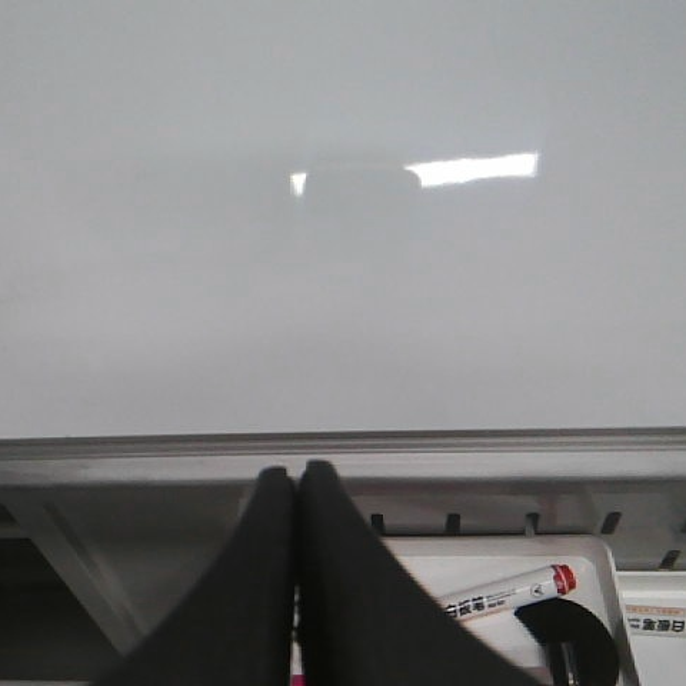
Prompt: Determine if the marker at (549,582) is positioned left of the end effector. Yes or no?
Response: No.

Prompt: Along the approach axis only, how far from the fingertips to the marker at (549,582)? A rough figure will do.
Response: That'd be 0.20 m.

